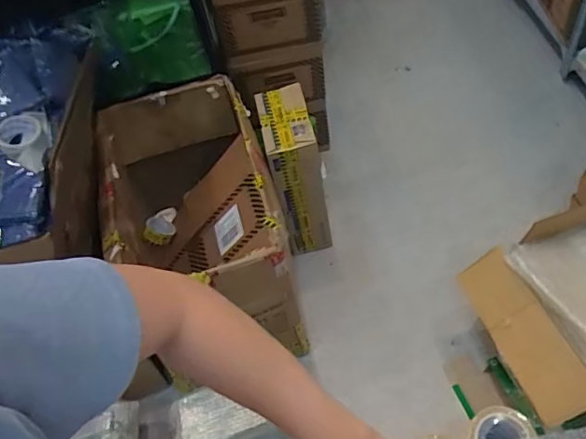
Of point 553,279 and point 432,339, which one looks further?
point 432,339

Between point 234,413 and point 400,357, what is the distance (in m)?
0.508

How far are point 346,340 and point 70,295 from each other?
128.4 centimetres

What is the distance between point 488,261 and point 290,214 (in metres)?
0.595

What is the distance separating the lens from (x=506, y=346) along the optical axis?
1231 mm

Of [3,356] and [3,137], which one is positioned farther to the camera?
[3,137]

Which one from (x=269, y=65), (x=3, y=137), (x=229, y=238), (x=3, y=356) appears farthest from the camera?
(x=269, y=65)

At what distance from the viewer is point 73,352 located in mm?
316

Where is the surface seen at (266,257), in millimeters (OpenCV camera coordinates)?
(-53, 78, 1077)

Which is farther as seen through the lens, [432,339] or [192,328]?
[432,339]

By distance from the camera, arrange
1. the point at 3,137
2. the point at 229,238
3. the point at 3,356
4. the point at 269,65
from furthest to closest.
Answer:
1. the point at 269,65
2. the point at 229,238
3. the point at 3,137
4. the point at 3,356

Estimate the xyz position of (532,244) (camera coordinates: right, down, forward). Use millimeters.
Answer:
(610, 63, 1291)

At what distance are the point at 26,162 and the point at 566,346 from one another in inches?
48.57

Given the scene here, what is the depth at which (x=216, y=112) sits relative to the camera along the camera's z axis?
57.81 inches

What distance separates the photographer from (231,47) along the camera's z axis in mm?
1621

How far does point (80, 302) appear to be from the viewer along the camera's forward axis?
33.5 cm

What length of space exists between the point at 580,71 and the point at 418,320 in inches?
48.99

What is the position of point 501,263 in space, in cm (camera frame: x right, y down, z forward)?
(56.1, 12.0, 136.9)

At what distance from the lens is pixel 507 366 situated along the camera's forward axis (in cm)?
123.6

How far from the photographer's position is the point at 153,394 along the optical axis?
149.6 cm

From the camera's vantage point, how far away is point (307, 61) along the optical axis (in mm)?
1668

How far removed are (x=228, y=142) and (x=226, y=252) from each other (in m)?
0.362

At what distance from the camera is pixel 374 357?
150.9cm
